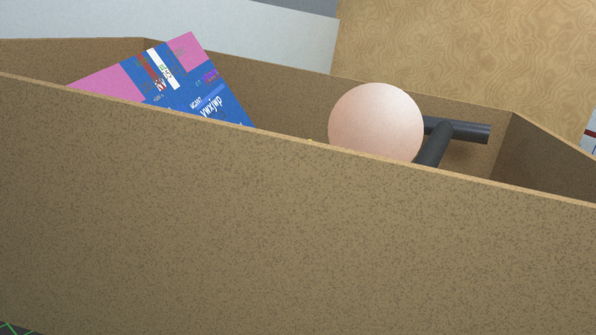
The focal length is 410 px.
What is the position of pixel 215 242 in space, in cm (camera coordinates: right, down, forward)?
(-5.9, 5.4, 29.2)

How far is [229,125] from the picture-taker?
266 mm

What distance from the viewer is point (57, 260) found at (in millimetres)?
326

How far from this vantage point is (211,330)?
0.317 m

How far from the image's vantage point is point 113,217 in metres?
0.302

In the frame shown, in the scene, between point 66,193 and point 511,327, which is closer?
point 511,327

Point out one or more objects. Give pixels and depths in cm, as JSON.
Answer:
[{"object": "bottle", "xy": [377, 121], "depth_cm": 32.7}]

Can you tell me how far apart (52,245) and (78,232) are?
3.0 centimetres

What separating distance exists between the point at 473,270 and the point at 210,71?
403 millimetres

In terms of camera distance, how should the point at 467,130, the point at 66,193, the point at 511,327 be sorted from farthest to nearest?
the point at 467,130, the point at 66,193, the point at 511,327

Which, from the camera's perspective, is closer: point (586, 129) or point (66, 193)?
point (66, 193)

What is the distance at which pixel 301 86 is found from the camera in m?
0.638

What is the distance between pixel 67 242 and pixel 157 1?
57.4 cm

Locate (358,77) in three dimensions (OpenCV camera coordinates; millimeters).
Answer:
(187, -277, 1256)

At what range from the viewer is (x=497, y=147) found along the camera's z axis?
1.998 feet

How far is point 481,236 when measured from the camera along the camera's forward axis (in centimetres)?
25.3

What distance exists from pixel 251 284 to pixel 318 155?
11.1cm

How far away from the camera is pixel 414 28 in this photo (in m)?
1.131
